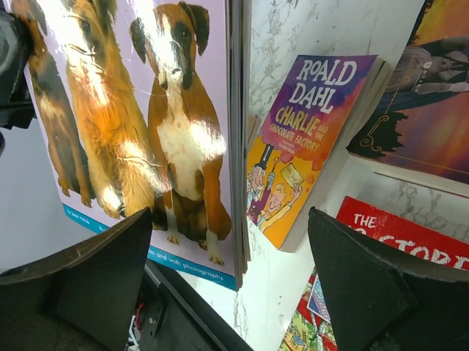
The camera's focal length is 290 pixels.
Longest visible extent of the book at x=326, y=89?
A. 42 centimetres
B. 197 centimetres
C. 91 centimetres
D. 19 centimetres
D
